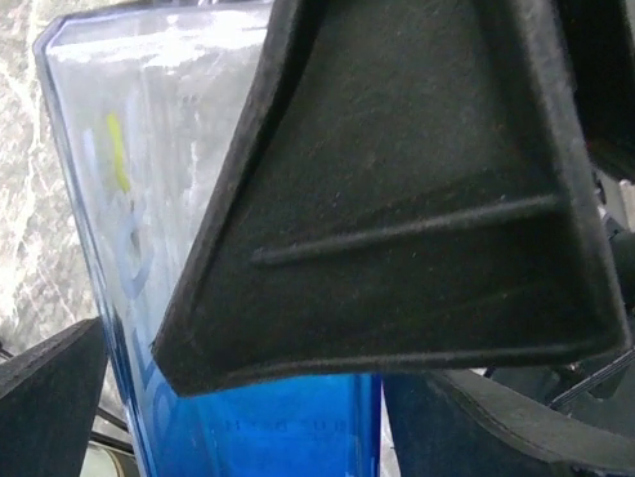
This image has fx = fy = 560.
The image puts the spot at (347, 115) at a depth of 8.0 cm.
The spot at (139, 420) and the spot at (289, 188) are 7.3 cm apart.
Along the optical axis, the spot at (94, 351) is offset behind the spot at (412, 227) by 5.1 cm.
